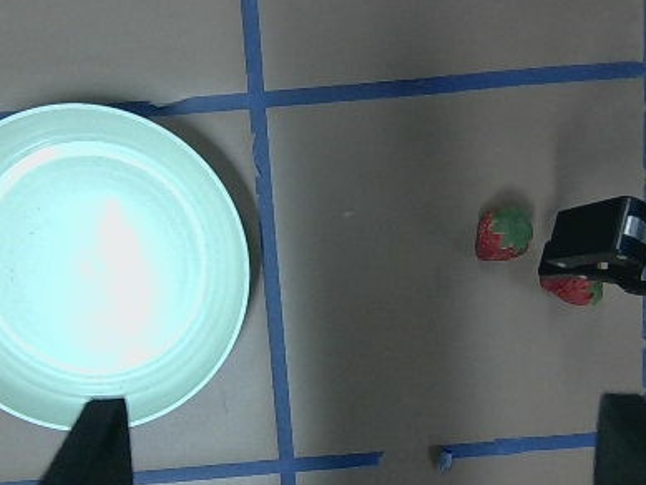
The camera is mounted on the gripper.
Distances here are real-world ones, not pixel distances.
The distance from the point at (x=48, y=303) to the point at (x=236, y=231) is 5.0 inches.
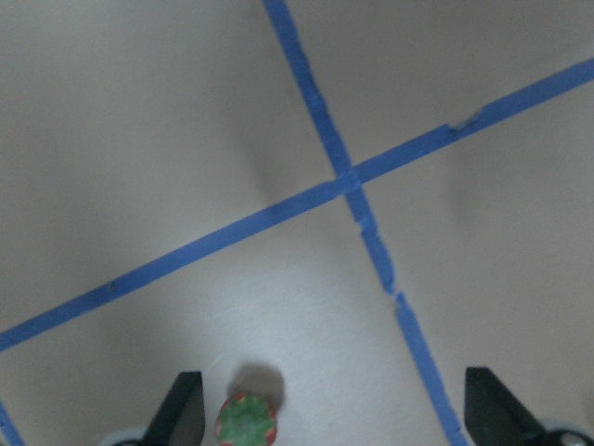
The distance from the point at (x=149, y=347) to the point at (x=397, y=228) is 5.9 inches.
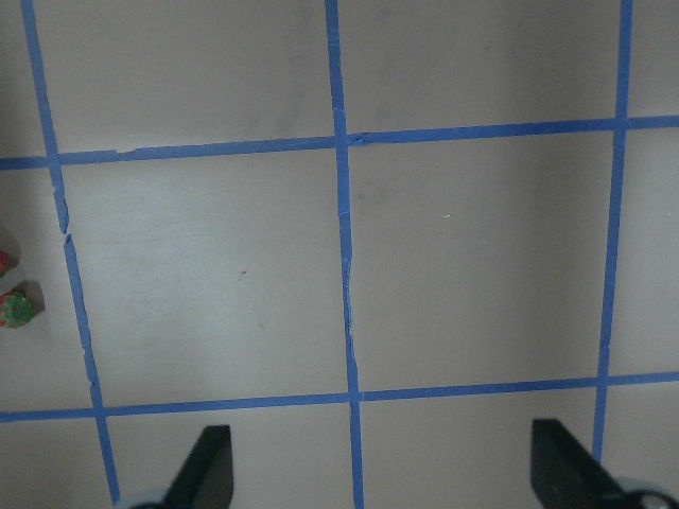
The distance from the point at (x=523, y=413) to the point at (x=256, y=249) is 11.9 inches.
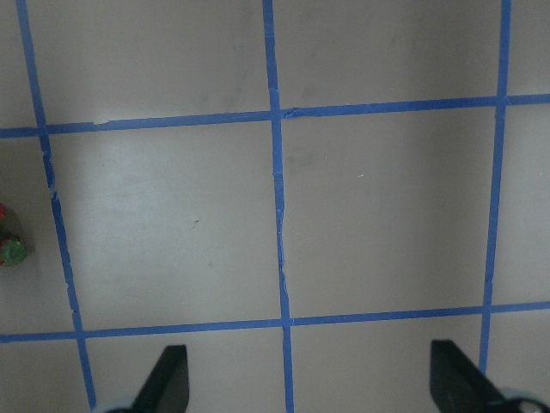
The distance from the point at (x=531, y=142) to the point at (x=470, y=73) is 4.0 inches.
